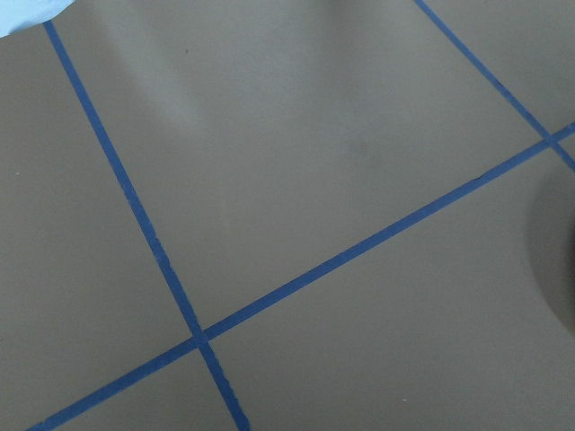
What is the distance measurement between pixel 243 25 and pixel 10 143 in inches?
10.84

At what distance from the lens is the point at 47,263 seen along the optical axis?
0.369 metres

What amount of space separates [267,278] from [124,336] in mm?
128

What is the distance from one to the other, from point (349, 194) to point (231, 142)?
129mm

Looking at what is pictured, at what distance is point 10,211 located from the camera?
38.6 centimetres

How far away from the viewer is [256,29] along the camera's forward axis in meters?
0.477

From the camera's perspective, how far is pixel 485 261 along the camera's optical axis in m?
0.382

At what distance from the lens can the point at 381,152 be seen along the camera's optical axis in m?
0.422

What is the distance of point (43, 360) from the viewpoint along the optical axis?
0.340 m

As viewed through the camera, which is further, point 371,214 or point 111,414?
point 371,214

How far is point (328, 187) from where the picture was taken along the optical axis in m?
0.406

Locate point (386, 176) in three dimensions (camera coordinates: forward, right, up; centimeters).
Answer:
(41.2, 9.7, 4.1)

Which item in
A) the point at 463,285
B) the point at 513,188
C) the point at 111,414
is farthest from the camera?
the point at 513,188

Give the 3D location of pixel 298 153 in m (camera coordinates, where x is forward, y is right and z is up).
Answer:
(0.419, 0.011, 0.065)

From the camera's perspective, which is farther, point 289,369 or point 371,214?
point 371,214

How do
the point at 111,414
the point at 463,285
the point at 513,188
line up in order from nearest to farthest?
1. the point at 111,414
2. the point at 463,285
3. the point at 513,188

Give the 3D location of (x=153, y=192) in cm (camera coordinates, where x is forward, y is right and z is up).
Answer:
(39.8, -12.8, 2.4)

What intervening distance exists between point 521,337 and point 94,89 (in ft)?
1.561

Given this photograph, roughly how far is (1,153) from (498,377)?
0.499 metres

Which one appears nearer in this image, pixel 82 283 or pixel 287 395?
pixel 287 395

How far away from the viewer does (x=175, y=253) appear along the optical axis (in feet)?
1.234

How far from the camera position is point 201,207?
39.3 centimetres

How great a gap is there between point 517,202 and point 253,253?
0.260 meters
